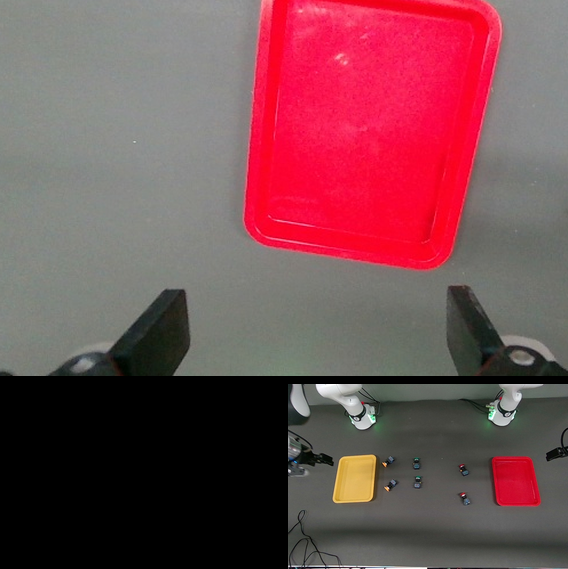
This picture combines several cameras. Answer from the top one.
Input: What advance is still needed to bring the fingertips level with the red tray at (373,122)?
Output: 0.39 metres
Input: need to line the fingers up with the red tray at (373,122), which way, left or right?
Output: right
